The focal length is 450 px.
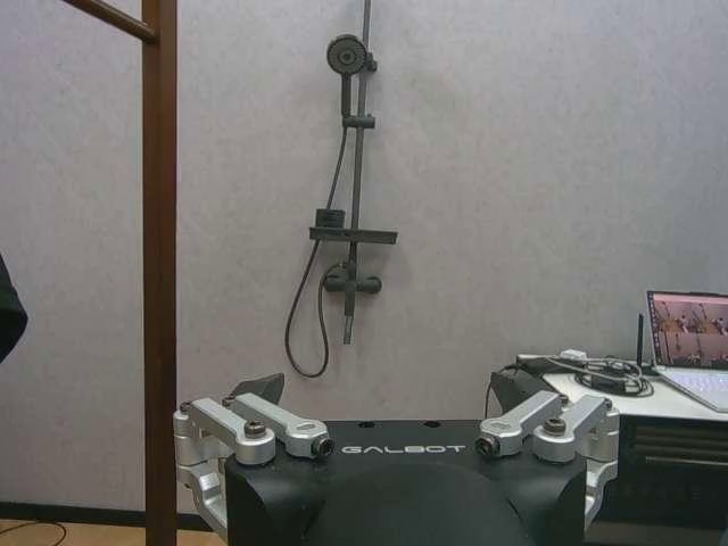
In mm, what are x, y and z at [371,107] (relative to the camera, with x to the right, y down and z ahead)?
(17, -574, 1487)

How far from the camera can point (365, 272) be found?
1.539 m

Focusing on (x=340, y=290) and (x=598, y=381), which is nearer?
(x=598, y=381)

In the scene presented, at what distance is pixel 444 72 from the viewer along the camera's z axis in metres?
1.469

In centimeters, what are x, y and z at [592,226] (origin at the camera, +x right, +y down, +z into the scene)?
(75.8, -18.0, 150.3)

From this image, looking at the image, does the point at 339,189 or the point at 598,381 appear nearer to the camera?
the point at 598,381

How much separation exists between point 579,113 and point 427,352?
0.943 metres

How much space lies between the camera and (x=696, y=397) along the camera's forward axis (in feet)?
3.693

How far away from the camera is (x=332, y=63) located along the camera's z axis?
129.4 cm

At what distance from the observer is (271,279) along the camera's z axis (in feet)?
5.080

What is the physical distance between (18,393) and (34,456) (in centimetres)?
24.4

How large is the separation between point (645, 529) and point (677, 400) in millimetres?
547

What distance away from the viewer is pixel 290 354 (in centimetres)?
156.9

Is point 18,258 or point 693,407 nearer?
point 693,407

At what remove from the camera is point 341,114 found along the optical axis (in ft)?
4.657

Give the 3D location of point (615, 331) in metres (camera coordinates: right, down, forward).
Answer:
(0.856, 0.176, 1.533)

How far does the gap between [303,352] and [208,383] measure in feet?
1.178

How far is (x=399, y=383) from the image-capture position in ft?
5.154

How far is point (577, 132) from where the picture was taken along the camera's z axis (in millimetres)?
1475

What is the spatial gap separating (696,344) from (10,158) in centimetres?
228.7

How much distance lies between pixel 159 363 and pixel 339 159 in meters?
0.950
